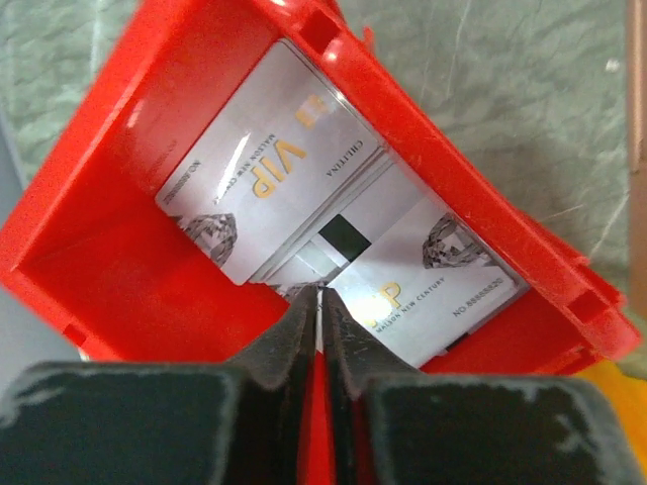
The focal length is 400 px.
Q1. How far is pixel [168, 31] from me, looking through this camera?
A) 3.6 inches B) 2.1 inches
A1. A

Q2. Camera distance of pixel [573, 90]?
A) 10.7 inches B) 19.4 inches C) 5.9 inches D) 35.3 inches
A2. C

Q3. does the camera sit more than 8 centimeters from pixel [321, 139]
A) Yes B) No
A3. A

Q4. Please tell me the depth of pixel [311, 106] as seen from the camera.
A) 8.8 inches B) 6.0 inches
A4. B

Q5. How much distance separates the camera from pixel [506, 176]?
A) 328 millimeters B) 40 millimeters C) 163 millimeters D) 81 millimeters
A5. C

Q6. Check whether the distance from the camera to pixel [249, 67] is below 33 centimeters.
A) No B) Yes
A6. B

